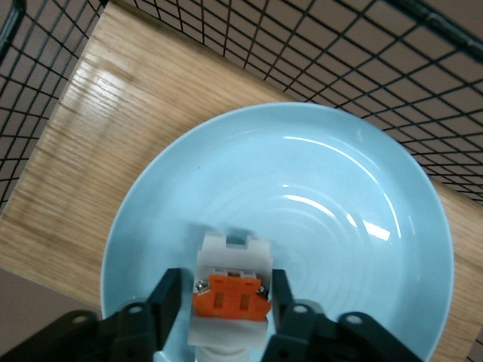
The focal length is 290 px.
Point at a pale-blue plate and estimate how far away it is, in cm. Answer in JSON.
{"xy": [355, 196], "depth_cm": 16.3}
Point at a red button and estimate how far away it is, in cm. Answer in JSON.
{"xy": [229, 296], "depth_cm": 13.4}
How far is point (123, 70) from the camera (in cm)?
15.0
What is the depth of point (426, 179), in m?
0.151
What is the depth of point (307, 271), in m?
0.168
